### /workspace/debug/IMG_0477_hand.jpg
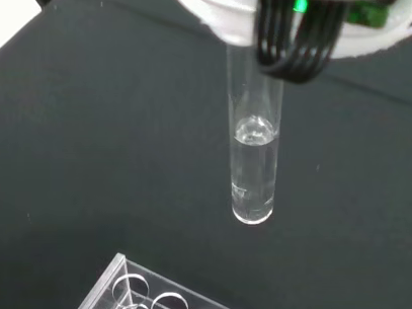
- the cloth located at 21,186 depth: 0.452 meters.
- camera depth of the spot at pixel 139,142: 0.484 meters.
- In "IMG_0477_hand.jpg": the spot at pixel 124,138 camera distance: 0.487 meters.
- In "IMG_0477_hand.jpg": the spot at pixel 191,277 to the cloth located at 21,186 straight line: 0.145 meters.
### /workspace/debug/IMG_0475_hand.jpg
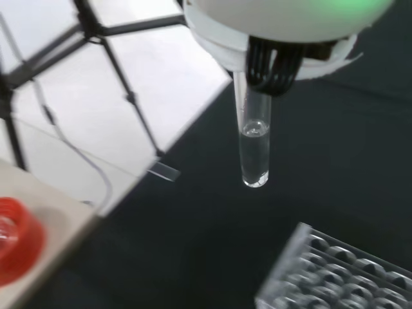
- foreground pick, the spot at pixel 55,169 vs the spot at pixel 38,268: The spot at pixel 38,268.
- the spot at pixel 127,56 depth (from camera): 1.680 meters.
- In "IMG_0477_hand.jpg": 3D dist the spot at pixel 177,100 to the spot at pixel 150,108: 0.024 meters.
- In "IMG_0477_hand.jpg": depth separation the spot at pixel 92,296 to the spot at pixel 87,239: 0.100 meters.
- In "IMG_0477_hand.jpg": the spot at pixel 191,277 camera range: 0.407 meters.
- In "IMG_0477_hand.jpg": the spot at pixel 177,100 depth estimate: 0.516 meters.
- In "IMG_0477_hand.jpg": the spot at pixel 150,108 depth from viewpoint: 0.509 meters.
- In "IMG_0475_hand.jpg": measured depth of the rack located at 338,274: 0.376 meters.
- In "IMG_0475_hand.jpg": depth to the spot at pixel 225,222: 0.451 meters.
